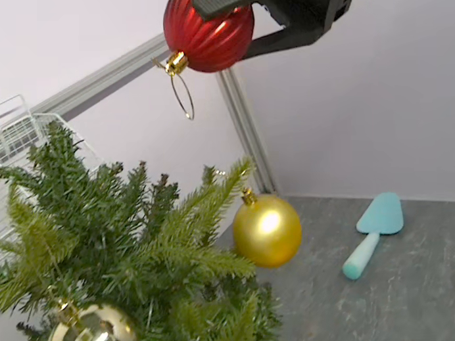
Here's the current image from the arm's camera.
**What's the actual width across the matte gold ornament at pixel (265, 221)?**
5.6 cm

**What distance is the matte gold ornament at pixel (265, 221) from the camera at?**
35.6 cm

